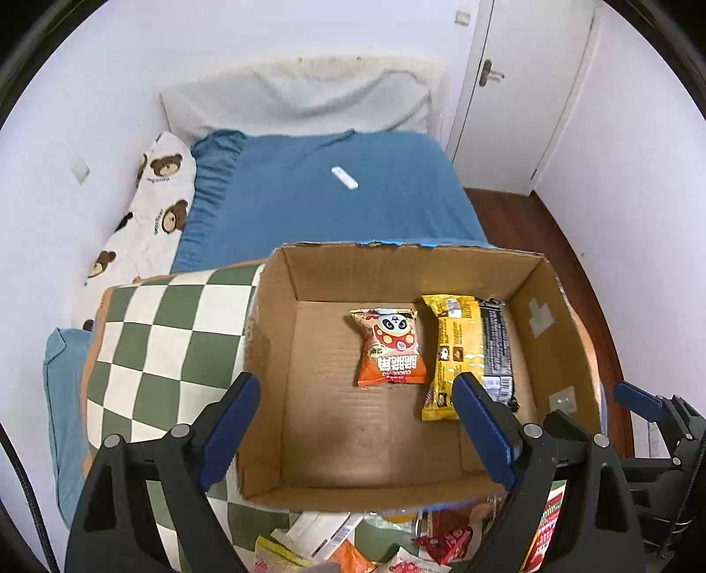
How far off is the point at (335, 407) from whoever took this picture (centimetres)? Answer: 28.4
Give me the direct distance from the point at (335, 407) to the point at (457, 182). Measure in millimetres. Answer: 1100
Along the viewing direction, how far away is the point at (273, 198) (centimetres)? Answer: 97.4
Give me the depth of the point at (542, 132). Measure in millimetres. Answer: 1266
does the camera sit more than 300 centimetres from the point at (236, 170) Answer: no
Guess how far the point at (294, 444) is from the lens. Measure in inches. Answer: 10.1
